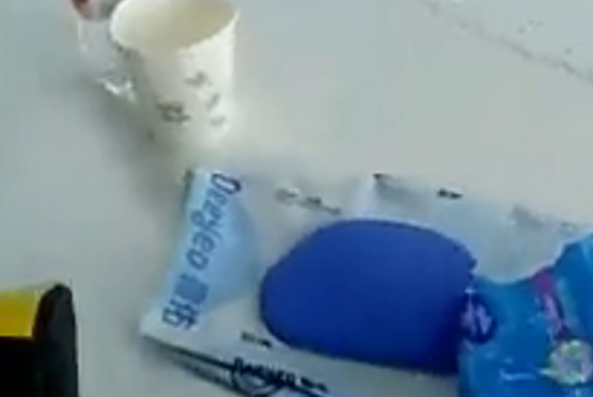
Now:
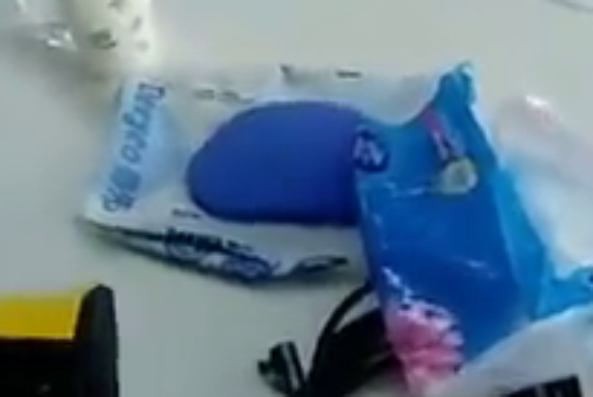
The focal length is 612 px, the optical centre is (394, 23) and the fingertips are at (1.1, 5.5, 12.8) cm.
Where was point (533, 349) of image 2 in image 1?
out of view
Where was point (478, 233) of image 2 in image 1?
out of view
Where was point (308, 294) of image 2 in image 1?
out of view
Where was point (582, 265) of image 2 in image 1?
out of view
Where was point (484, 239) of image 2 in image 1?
out of view
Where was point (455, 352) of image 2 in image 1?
out of view
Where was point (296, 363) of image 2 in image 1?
out of view
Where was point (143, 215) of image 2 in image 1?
[207, 336]
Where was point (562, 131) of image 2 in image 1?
out of view
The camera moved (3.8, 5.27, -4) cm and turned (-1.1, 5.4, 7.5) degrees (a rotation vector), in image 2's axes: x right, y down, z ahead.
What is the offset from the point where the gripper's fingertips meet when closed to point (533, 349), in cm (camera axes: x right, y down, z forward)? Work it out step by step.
Match in image 1: out of view, so can't triangulate
Estimated depth ~ 17.2 cm
Right of the camera ~ 4.4 cm
Down from the camera ~ 10.4 cm
Offset = (right, down, depth) - fingertips = (4.4, 10.4, 17.2) - (1.1, 5.5, 12.8) = (3.3, 4.9, 4.4) cm
If I closed now, would that point be between the fingertips? no
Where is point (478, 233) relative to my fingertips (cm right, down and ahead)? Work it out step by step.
Match in image 1: out of view, so can't triangulate
Estimated depth ~ 21.3 cm
Right of the camera ~ 3.1 cm
Down from the camera ~ 7.7 cm
Offset = (right, down, depth) - fingertips = (3.1, 7.7, 21.3) - (1.1, 5.5, 12.8) = (2.0, 2.2, 8.5) cm
If I closed now, would that point be between the fingertips? no
